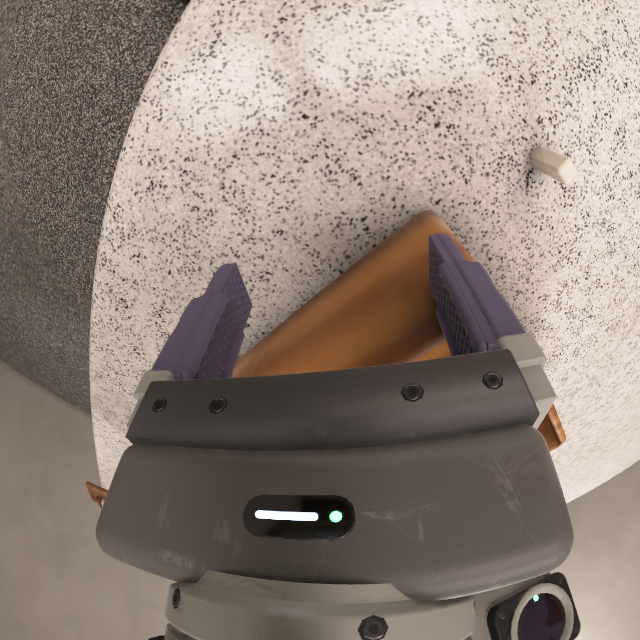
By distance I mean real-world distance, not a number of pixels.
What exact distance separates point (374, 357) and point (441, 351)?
0.556ft

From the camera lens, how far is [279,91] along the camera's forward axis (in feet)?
0.53

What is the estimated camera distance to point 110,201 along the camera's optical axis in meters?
0.21

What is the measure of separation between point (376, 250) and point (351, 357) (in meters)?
0.09

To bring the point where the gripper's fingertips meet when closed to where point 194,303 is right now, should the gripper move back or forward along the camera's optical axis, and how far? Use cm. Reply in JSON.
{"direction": "back", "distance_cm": 2.7}

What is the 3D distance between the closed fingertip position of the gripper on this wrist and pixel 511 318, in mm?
89

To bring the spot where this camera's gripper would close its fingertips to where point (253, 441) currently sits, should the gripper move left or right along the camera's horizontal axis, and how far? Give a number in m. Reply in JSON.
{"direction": "left", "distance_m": 0.020}

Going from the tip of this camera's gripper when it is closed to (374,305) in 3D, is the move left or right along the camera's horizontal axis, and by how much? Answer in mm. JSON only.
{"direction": "right", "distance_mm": 27}

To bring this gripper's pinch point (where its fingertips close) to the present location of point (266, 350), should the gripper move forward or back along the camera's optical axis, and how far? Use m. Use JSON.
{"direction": "forward", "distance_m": 0.123}

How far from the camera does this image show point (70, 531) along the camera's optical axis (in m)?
1.43

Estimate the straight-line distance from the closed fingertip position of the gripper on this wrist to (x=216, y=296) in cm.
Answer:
5.8

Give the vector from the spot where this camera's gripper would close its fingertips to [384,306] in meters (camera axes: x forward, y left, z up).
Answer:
(0.029, -0.031, -0.016)

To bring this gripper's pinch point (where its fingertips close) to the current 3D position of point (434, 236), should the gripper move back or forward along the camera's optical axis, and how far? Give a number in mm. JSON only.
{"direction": "back", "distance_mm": 19}

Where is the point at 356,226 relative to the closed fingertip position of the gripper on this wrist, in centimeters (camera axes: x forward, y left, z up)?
(7.6, -2.1, 4.7)

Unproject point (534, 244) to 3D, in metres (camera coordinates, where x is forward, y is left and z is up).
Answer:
(0.227, -0.193, 0.068)

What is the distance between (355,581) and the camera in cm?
3.4

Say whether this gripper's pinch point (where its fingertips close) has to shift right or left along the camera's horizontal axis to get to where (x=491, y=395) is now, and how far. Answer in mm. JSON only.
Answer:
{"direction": "right", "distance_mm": 28}

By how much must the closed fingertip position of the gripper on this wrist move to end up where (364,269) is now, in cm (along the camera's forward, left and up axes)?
(7.3, -2.6, 1.3)

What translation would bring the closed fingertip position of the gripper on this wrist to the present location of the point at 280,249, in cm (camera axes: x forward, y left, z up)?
(9.0, 3.8, 3.2)

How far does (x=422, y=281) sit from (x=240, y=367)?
0.664ft
